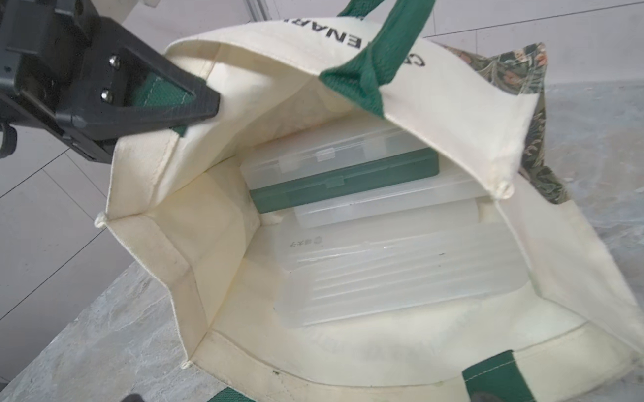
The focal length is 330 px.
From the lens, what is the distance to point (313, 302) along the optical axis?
12.23 inches

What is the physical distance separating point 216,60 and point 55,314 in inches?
20.76

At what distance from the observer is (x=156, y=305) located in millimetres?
428

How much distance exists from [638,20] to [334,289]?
45.2 centimetres

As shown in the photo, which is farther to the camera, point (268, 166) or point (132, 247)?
point (268, 166)

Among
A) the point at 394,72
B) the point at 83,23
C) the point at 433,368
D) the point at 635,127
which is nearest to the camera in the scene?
the point at 394,72

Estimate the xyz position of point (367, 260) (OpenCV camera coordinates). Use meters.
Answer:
(0.043, 0.055, 0.322)

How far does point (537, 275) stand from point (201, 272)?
21.6 cm

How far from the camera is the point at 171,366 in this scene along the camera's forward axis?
13.72 inches

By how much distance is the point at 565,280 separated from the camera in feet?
0.579

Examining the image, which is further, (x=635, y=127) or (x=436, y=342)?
(x=635, y=127)

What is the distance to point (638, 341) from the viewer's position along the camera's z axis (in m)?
0.163

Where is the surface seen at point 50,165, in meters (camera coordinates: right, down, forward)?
(-0.408, -0.050, 0.481)

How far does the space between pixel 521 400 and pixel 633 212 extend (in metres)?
0.207

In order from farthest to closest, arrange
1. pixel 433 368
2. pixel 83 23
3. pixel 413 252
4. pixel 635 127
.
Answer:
pixel 635 127 → pixel 413 252 → pixel 433 368 → pixel 83 23

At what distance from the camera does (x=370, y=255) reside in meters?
0.327

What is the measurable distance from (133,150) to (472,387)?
267 mm

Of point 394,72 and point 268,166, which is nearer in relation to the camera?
point 394,72

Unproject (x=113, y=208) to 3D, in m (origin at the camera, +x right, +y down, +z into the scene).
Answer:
(-0.135, 0.005, 0.208)

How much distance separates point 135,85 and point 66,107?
1.64 inches

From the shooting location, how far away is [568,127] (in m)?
0.403

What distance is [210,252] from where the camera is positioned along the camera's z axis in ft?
0.876

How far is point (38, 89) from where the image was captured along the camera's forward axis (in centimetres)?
17.3
